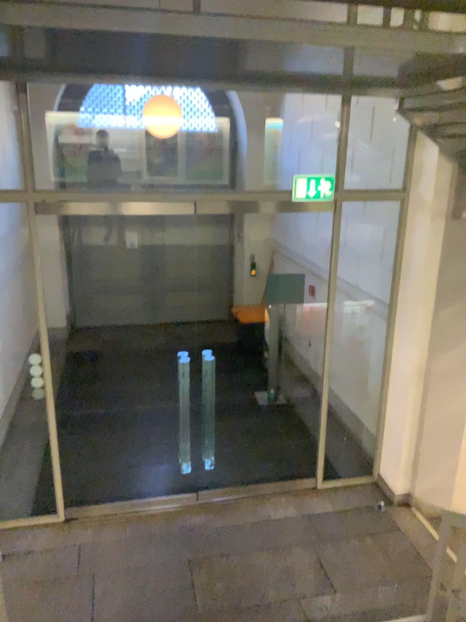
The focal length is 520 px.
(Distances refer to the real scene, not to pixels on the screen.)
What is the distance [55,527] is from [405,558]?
3.08 meters

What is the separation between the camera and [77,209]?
418 cm

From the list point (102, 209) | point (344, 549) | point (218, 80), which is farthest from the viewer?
point (344, 549)

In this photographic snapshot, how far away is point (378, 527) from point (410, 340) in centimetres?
174

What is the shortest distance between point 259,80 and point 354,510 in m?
3.94

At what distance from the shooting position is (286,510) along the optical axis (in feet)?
16.3

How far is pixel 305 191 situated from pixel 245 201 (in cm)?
53

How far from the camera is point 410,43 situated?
7.97 feet

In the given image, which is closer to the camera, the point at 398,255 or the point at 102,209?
the point at 102,209

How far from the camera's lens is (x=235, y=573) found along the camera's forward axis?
4.25 meters

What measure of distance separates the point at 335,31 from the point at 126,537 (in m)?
4.24

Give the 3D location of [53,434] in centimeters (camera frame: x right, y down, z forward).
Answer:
(-158, 115, 459)

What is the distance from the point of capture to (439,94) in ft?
11.0

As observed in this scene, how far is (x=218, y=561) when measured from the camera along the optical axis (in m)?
4.38

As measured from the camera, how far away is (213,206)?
4480mm

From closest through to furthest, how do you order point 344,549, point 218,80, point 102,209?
point 218,80, point 102,209, point 344,549

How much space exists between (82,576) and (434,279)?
381 centimetres

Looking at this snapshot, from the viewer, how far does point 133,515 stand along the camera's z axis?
4.87 m

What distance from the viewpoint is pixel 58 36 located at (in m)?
2.32

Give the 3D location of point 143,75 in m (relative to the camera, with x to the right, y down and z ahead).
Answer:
(-0.50, -1.30, 2.96)

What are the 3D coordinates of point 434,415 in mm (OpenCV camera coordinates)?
(1868, 1026, 4801)

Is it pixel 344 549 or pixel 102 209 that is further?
pixel 344 549
